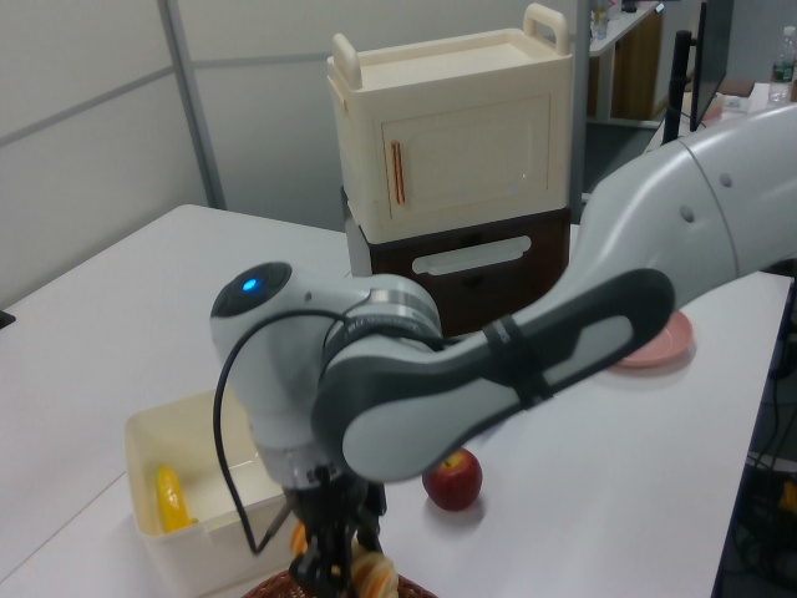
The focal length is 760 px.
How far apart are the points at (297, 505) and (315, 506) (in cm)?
2.0
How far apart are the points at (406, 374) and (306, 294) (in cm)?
11.6
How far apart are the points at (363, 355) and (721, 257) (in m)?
0.254
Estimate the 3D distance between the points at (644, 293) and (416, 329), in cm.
16.2
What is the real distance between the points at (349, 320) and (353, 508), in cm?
19.9
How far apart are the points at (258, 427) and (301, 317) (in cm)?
11.0
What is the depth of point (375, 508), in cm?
77.2
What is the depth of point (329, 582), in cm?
69.0
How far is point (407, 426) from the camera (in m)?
0.499
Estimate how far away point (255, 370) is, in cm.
57.4
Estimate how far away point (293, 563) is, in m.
0.676
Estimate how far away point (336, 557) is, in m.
0.714
